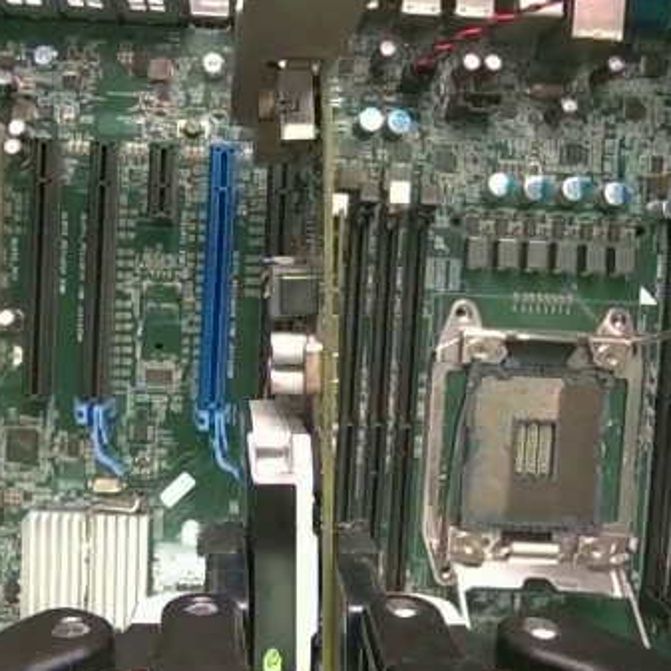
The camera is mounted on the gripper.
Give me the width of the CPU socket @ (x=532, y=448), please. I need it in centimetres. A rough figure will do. 8 centimetres
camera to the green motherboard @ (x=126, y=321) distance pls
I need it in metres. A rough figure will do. The green motherboard @ (x=126, y=321) sits about 0.28 metres away.
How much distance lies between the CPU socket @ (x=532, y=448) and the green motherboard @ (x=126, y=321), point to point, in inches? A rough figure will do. Around 6 inches, point to point.
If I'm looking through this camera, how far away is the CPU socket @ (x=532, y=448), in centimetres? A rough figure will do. Around 28 centimetres.
